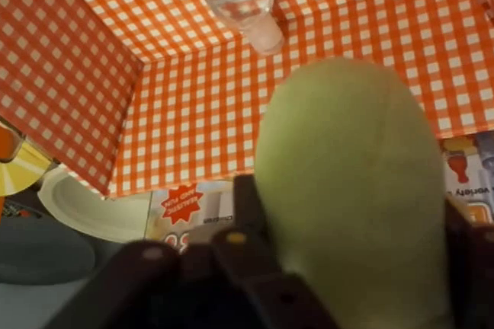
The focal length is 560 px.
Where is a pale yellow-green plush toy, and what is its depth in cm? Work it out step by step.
Location: (347, 153)
Endpoints: (264, 206), (443, 190)
Apparent span = √((443 - 264)² + (206 - 190)²) = 180 px
Actual span ≈ 4.4 cm
Distance = focal length · actual span / apparent span = 560 · 4.4 / 180 = 13.7 cm
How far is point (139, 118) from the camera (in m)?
0.37
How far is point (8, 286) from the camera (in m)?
0.72
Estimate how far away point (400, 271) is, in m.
0.13
